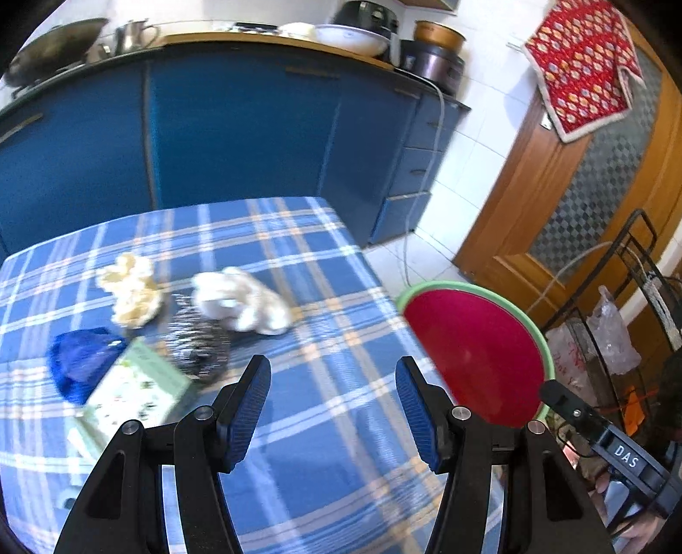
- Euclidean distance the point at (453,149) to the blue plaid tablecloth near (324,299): 1244 millimeters.
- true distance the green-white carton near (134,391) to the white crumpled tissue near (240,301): 99 millimeters.
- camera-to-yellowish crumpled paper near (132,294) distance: 163 millimeters.
